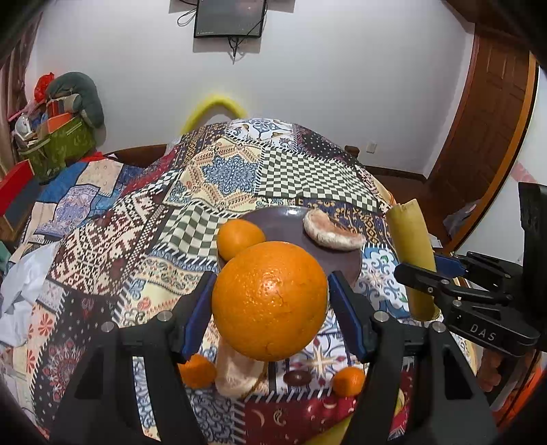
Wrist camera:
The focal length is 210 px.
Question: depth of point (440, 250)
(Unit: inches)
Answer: 45.9 in.

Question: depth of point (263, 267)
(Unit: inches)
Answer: 3.5 in.

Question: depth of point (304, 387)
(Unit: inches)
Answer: 6.2 in.

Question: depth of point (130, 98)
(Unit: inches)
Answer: 38.7 in.

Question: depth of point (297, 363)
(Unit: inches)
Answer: 7.0 in.

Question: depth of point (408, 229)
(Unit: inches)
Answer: 5.7 in.

